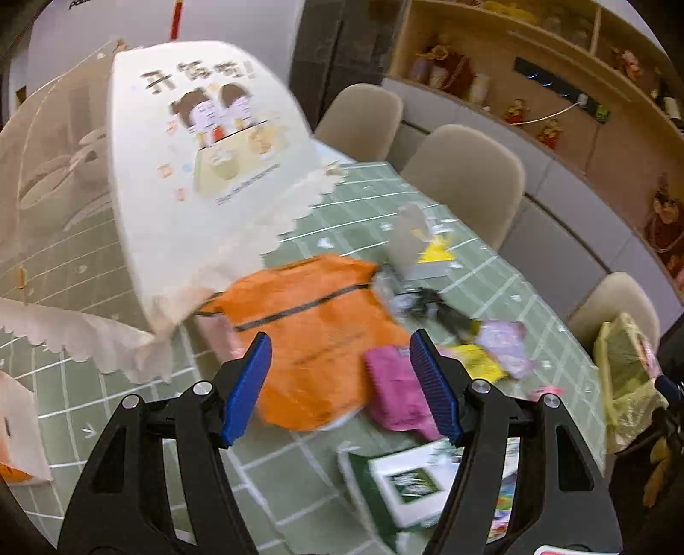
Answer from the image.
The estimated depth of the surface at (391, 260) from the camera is 29.7 cm.
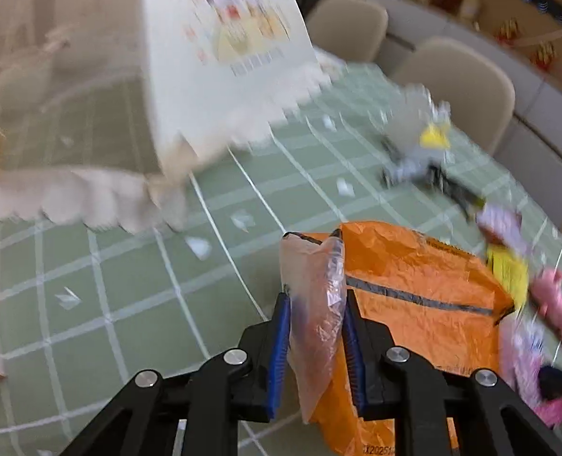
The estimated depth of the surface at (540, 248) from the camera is 25.7 cm.
